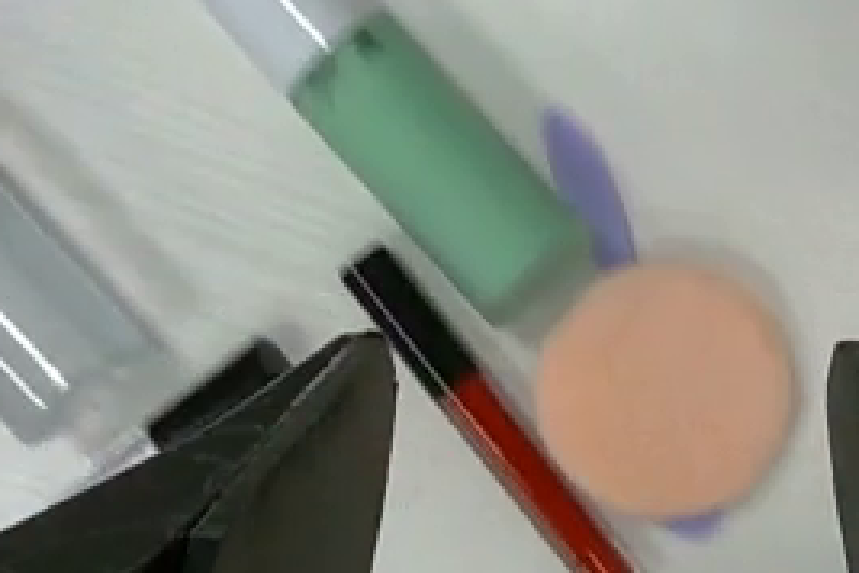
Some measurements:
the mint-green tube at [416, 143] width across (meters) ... 0.029
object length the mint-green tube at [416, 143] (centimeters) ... 6.8
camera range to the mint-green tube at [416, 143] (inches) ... 10.9
